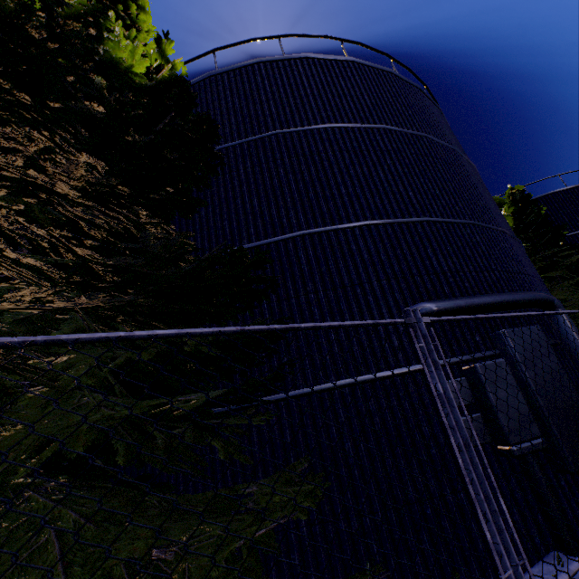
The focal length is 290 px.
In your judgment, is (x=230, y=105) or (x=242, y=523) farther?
(x=230, y=105)

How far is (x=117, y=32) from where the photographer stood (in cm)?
243

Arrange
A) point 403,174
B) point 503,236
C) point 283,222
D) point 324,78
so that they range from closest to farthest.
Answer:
point 283,222 < point 403,174 < point 503,236 < point 324,78

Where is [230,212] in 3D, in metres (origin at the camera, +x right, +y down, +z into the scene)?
(-1.35, -1.76, 6.61)

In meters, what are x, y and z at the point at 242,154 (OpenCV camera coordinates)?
(-1.19, -3.38, 7.23)

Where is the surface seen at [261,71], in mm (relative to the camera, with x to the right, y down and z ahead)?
(-822, -6303, 8352)

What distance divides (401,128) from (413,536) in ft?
29.3

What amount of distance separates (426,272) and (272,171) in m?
4.15

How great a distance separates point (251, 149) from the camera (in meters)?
7.24

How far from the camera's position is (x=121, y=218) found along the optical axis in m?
2.67

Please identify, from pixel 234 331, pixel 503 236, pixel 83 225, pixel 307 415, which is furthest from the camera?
pixel 503 236

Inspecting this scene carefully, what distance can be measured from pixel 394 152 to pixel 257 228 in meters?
4.20

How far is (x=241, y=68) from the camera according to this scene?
8523 mm

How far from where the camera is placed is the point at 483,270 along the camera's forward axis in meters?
6.43

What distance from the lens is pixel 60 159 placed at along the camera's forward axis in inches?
125

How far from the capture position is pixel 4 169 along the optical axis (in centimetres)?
221

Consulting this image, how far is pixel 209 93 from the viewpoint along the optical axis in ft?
27.3

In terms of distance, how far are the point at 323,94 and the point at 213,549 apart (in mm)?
9437

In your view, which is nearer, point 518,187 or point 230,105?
point 230,105

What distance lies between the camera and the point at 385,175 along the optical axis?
6992 millimetres

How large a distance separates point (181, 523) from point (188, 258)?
234 centimetres

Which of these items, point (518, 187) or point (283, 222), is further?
point (518, 187)

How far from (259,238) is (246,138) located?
297 cm
